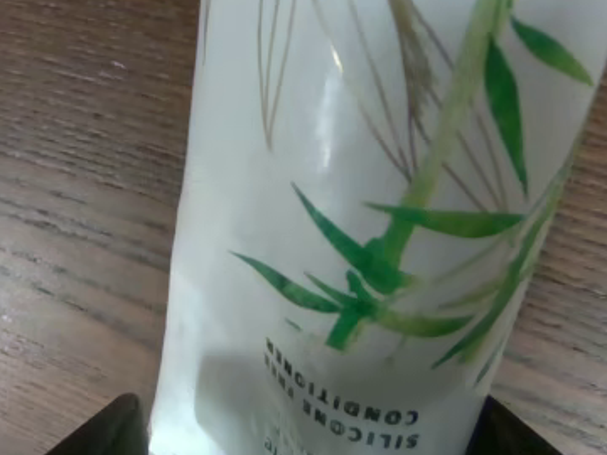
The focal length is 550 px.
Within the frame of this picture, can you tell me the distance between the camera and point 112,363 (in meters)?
0.13

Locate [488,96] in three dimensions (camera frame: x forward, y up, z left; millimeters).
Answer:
(65, 16, -22)

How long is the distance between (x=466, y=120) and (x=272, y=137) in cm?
2.4

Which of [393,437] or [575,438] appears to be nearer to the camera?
[393,437]

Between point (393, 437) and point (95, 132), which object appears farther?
point (95, 132)

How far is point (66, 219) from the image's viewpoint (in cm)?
12.1

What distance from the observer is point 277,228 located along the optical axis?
7.2cm

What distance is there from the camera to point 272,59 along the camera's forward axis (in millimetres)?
70

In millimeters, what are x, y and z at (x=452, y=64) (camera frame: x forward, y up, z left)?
(64, 19, -17)

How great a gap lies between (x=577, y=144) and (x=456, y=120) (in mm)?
33

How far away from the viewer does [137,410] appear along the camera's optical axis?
0.300 ft

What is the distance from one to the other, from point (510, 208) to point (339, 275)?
23 millimetres

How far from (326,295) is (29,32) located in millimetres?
88

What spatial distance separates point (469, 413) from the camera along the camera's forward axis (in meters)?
0.08

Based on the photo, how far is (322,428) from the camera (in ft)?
0.24

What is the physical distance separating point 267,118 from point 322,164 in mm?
10

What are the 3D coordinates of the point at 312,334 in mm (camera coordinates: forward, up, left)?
(71, -14, -1)

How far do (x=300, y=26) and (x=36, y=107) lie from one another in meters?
0.07

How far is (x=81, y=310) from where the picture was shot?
0.416 ft

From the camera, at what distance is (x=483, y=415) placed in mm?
85

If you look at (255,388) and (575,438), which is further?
(575,438)
